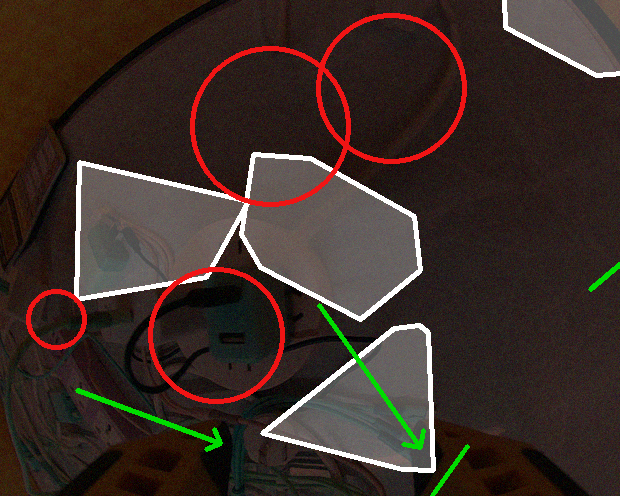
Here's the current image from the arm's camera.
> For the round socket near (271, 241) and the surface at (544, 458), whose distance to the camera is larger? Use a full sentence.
Out of the round socket near (271, 241) and the surface at (544, 458), the one further from the camera is the round socket near (271, 241).
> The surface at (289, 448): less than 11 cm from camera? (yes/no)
No
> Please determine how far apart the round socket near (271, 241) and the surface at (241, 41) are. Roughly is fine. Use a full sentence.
The distance separating the round socket near (271, 241) and the surface at (241, 41) is roughly 19 cm.
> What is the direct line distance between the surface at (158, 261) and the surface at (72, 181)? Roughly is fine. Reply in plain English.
Straight-line distance, the surface at (158, 261) to the surface at (72, 181): 18 cm.
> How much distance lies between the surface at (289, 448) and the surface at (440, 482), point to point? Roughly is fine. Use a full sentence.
Between the surface at (289, 448) and the surface at (440, 482), the distance is 15 cm.
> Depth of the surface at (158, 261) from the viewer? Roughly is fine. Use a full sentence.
The scene depth at the surface at (158, 261) is 23 cm.
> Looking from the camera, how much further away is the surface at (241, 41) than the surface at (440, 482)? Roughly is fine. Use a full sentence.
Depth-wise, the surface at (241, 41) exceeds the surface at (440, 482) by 16 cm.
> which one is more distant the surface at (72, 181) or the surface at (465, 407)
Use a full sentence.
Comparing the surface at (465, 407) and the surface at (72, 181), the more distant object is the surface at (72, 181).
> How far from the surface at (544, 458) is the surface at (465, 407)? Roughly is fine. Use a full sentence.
The straight-line distance between the surface at (465, 407) and the surface at (544, 458) is 13 cm.
